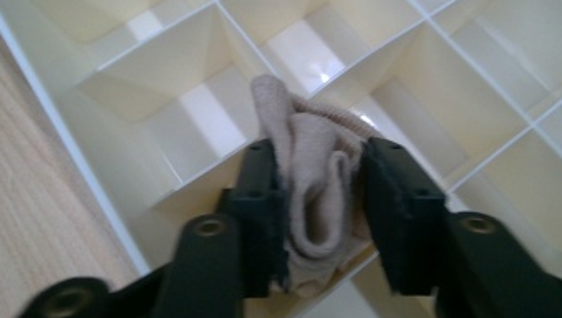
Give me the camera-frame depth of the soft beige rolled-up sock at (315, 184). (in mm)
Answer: roughly 91 mm
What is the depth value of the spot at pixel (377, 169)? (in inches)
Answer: roughly 3.5 in
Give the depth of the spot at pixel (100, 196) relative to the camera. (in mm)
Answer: roughly 97 mm
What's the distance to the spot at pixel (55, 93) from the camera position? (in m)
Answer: roughly 0.112 m
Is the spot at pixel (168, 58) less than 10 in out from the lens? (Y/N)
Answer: Y
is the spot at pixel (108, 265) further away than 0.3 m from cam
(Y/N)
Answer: N
